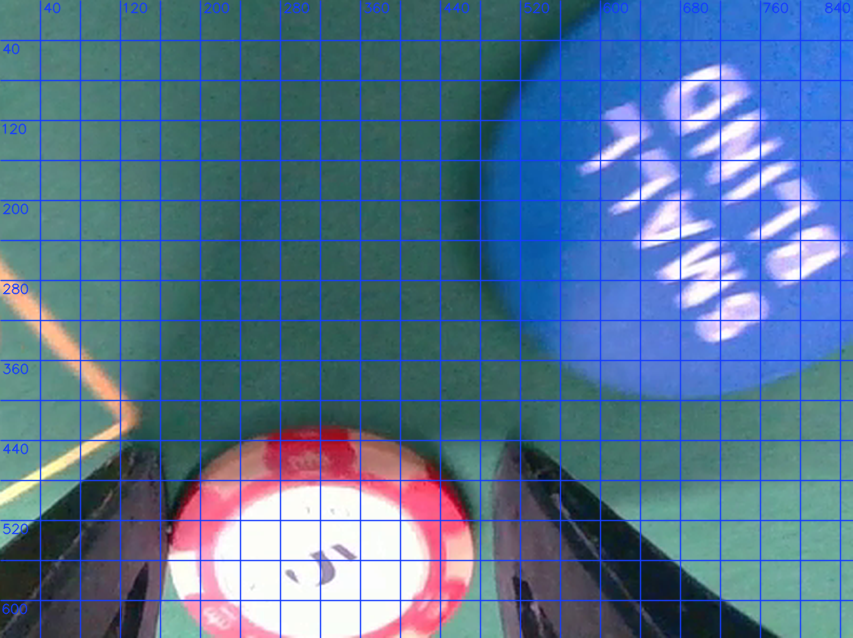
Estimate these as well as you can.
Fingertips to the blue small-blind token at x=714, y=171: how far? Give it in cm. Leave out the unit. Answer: 5.9
